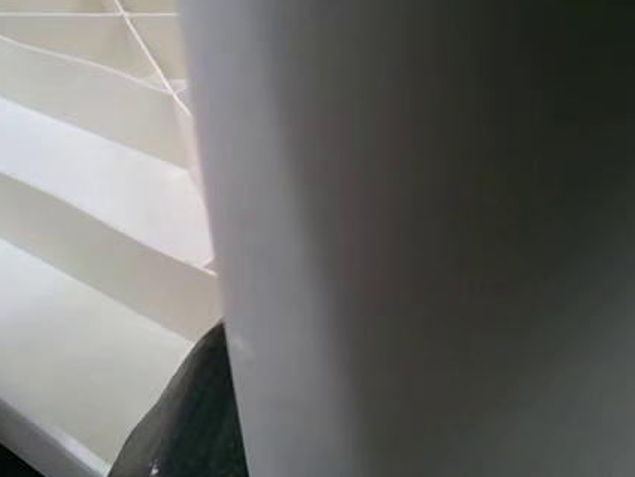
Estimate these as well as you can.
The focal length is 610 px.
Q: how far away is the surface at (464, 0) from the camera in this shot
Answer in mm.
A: It's 48 mm away.
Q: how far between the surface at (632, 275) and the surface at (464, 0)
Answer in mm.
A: It's about 29 mm.
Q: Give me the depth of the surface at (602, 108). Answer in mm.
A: 48 mm, roughly.
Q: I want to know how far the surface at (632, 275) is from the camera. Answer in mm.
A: Depth: 54 mm.
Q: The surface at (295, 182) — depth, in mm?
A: Around 61 mm.
